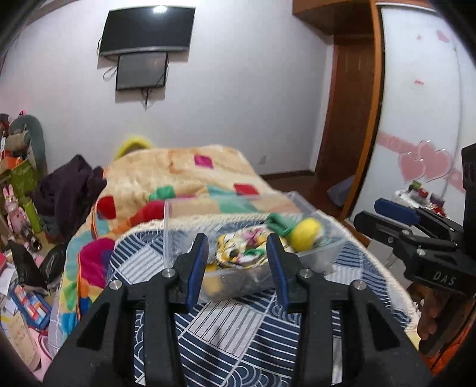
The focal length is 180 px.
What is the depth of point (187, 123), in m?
1.425
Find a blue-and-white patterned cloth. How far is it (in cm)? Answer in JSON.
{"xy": [240, 341], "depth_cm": 16.3}
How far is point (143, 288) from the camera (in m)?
0.066
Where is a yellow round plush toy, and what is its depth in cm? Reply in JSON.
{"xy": [308, 231], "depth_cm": 21.4}
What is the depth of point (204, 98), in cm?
138.4
